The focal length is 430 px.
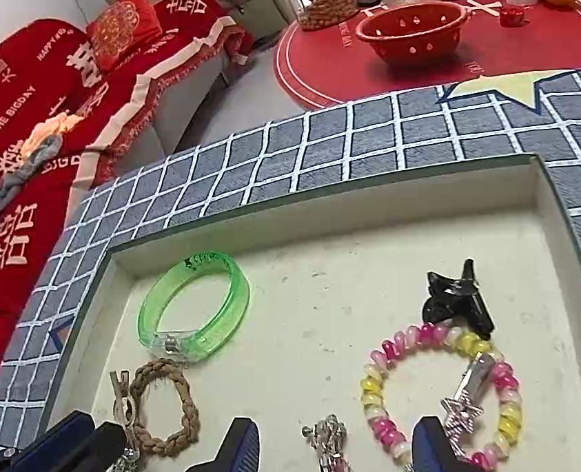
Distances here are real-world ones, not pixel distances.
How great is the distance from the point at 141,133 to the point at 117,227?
3.324 feet

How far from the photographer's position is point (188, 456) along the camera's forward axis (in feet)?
0.615

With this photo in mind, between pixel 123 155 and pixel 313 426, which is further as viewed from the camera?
pixel 123 155

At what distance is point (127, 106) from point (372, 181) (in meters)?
1.285

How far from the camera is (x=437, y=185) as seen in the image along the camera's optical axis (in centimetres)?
21.4

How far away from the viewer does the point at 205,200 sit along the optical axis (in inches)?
13.79

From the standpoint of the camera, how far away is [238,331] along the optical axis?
230 millimetres

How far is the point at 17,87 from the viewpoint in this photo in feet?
4.969

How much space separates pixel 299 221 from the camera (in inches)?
9.79

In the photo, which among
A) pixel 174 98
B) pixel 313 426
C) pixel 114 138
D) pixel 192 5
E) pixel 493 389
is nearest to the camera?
pixel 493 389

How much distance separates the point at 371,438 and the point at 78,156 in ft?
3.817

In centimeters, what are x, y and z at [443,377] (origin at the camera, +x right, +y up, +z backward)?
(6.5, -5.9, -16.4)

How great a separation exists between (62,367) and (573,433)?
0.929 feet

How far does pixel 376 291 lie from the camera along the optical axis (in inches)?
8.25

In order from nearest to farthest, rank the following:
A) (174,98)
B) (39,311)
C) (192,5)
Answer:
(39,311), (174,98), (192,5)

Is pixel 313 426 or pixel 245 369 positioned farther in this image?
pixel 245 369

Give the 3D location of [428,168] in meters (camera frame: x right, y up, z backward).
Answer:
(0.070, 0.037, -0.211)

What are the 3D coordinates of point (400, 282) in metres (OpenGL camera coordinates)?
(0.055, -0.023, -0.207)

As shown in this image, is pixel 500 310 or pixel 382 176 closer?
pixel 500 310

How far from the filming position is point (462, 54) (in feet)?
1.999

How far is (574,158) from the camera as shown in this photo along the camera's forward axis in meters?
0.220

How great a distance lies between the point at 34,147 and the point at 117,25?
95.2 centimetres

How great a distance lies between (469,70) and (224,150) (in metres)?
0.399
